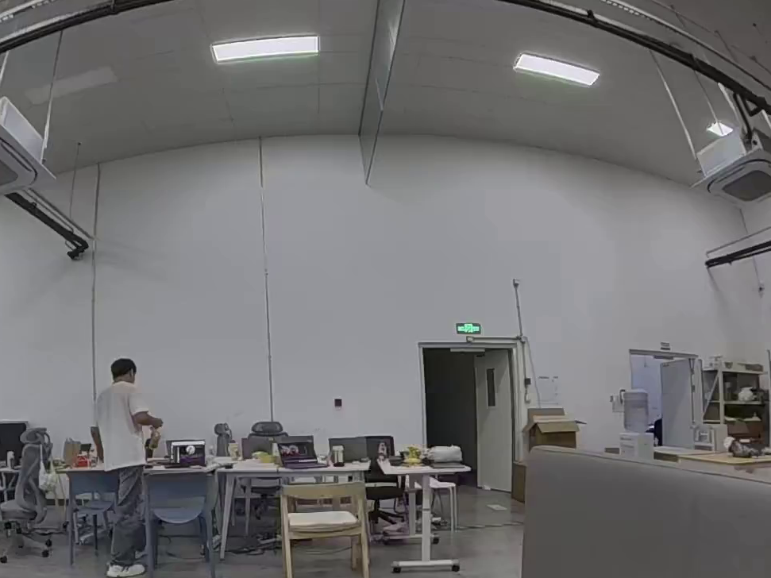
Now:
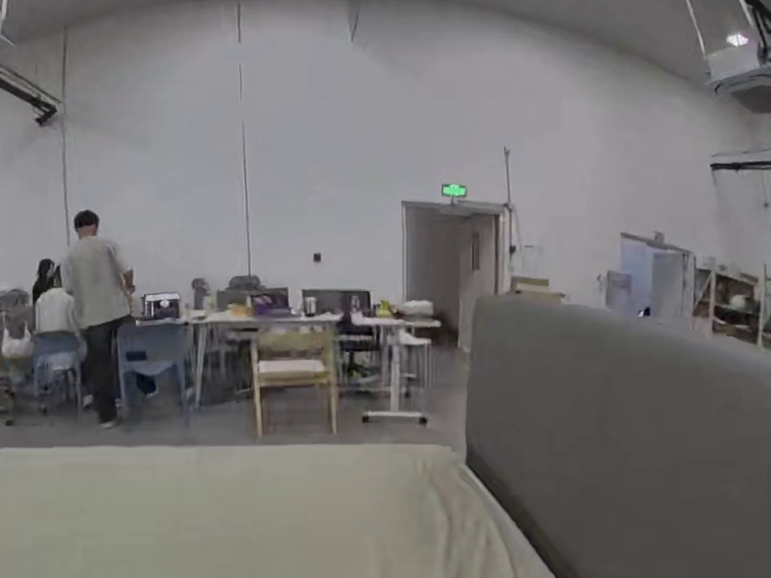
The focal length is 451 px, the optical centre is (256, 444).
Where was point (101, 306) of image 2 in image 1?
[127, 449]
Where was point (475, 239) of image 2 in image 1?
[489, 375]
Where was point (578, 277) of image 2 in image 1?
[592, 401]
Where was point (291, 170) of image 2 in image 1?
[311, 315]
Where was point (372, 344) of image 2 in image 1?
[397, 490]
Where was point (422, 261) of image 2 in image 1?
[440, 401]
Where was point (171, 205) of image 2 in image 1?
[196, 348]
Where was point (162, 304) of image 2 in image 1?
[188, 450]
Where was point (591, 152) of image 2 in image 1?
[594, 273]
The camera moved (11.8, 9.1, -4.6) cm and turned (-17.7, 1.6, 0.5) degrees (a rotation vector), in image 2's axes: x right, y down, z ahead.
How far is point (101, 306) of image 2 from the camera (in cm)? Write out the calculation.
Match in image 1: (127, 449)
Lens distortion: too large to triangulate
Depth by eye ≈ 320.8 cm
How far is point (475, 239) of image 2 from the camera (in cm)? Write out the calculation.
Match in image 1: (489, 375)
Lens distortion: too large to triangulate
Depth by eye ≈ 570.7 cm
